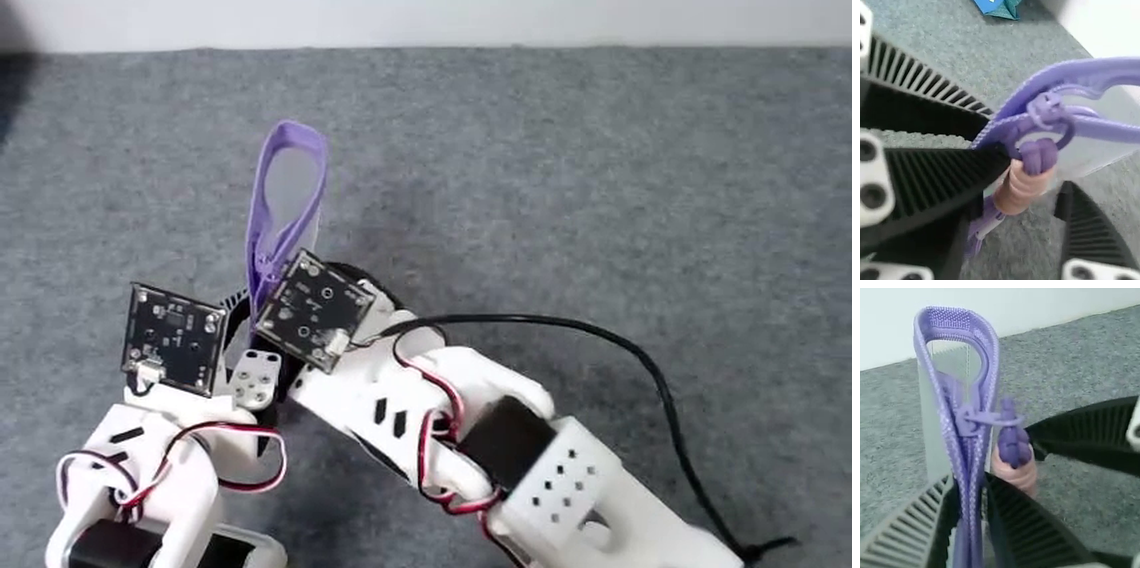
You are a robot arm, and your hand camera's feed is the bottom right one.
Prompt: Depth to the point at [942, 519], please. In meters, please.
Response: roughly 0.098 m

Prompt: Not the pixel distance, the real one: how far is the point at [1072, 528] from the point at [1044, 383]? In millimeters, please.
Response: roughly 207 mm

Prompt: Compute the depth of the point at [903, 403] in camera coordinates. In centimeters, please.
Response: roughly 42.3 cm

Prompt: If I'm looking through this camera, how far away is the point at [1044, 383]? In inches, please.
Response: roughly 17.3 in

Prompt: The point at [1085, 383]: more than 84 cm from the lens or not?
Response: no

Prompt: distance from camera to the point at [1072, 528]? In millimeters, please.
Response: roughly 301 mm

